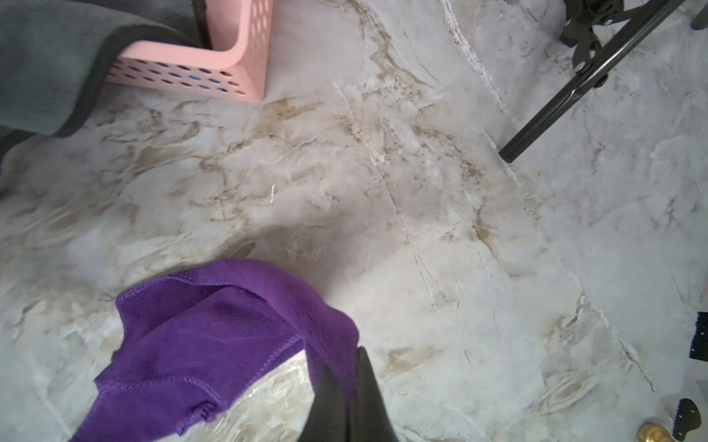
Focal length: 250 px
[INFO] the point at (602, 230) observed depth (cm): 26.9
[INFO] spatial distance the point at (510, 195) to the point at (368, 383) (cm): 25.8
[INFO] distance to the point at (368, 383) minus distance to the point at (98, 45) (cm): -7.1
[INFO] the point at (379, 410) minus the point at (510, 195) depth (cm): -19.6
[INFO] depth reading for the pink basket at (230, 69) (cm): 16.1
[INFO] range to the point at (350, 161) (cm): 24.5
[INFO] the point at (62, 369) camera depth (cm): 22.0
